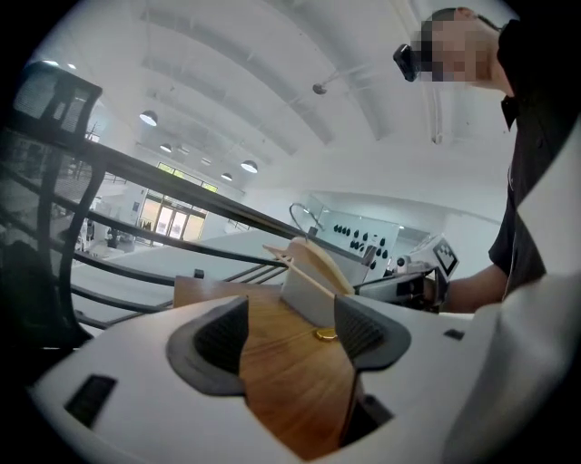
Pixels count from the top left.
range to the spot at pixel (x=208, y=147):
4.64 metres.
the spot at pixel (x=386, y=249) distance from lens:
3.32 metres.
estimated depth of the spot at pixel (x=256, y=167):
3.62 metres.
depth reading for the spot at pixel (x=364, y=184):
2.33 metres.
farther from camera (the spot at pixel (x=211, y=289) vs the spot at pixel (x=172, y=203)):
The spot at pixel (x=172, y=203).
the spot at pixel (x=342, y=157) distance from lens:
2.88 metres.
